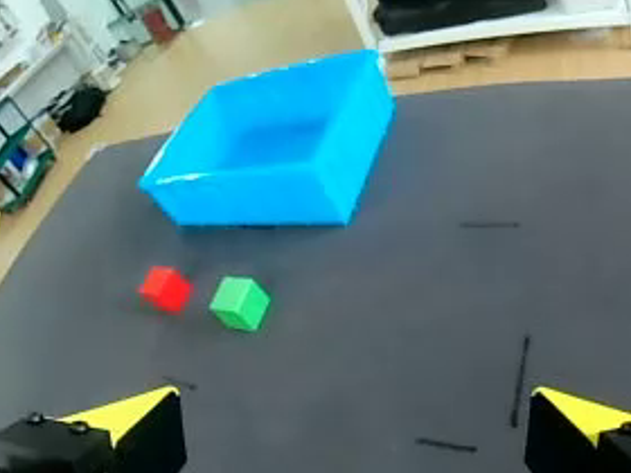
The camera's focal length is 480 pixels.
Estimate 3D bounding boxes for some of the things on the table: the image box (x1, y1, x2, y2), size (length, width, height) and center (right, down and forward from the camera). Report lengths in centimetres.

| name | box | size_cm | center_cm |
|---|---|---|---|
| green cube | [210, 277, 270, 331] | [3.4, 3.3, 2.8] | [-5.6, 5.5, 37.1] |

